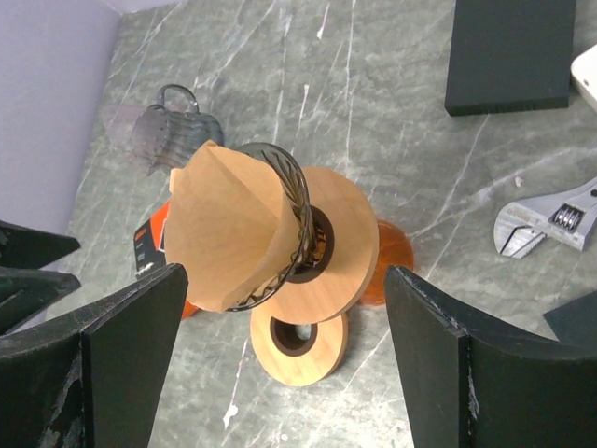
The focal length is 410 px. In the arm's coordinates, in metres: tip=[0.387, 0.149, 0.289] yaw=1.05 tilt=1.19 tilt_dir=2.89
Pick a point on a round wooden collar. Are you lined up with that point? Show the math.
Round wooden collar: pixel (309, 302)
Going straight down, the gripper lands at: (464, 301)
Offset right in the image ≈ -0.076 m
Offset up in the image ≈ -0.003 m
Image right, in the arm's axes = (cos(yaw), sin(yaw)) = (cos(1.05), sin(1.05)) = (0.498, 0.867)
Image up, in the arm's axes = (-sin(yaw), cos(yaw)) = (-0.867, 0.498)
Move = offset right · image right + offset up · image up = -0.076 · (0.498, 0.867) + (-0.003) · (-0.867, 0.498) = (-0.035, -0.067) m
Target = tip + move = (0.387, 0.149) + (-0.035, -0.067) = (0.352, 0.082) m
Length of the move = √((-0.035)² + (-0.067)²) = 0.076 m
Lined up (within 0.02 m)? 0.076 ≥ 0.02, so no
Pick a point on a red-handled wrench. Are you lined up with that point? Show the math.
Red-handled wrench: pixel (559, 217)
Going straight down, the gripper lands at: (464, 301)
Offset right in the image ≈ 0.083 m
Offset up in the image ≈ 0.065 m
Image right, in the arm's axes = (cos(yaw), sin(yaw)) = (cos(1.05), sin(1.05)) = (0.498, 0.867)
Image up, in the arm's axes = (-sin(yaw), cos(yaw)) = (-0.867, 0.498)
Move = offset right · image right + offset up · image up = 0.083 · (0.498, 0.867) + 0.065 · (-0.867, 0.498) = (-0.015, 0.104) m
Target = tip + move = (0.387, 0.149) + (-0.015, 0.104) = (0.372, 0.253) m
Length of the move = √((-0.015)² + 0.104²) = 0.105 m
Lined up (within 0.02 m)? 0.105 ≥ 0.02, so no
